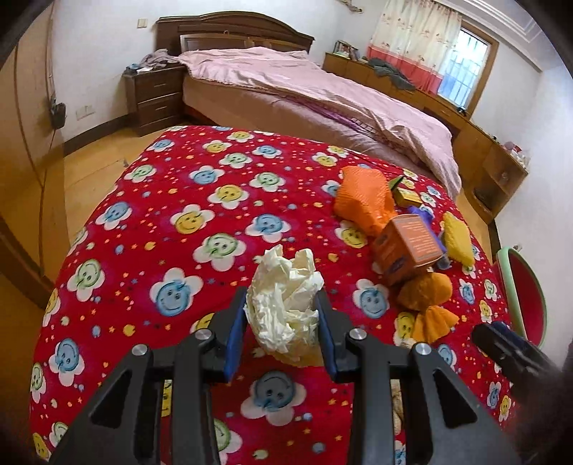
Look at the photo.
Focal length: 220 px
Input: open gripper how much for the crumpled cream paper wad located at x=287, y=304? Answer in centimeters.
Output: Maybe 3.2 centimeters.
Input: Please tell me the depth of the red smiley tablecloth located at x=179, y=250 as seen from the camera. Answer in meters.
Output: Depth: 0.168 meters.
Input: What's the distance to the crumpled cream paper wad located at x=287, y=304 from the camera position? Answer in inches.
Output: The crumpled cream paper wad located at x=287, y=304 sits about 3.9 inches away.
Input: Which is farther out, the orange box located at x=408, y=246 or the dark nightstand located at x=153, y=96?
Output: The dark nightstand lies farther out.
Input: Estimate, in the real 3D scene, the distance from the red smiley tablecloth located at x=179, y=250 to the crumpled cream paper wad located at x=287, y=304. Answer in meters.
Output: approx 0.113 meters
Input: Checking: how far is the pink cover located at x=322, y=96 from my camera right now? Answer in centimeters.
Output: 86.2 centimeters, roughly.
